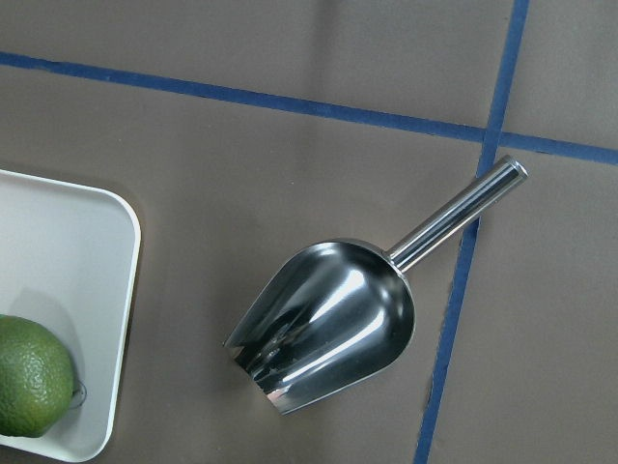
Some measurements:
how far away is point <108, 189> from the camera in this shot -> Roughly 35.2 centimetres.
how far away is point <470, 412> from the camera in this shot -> Roughly 33.6 centimetres.
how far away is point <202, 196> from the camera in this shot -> Roughly 34.4 centimetres.
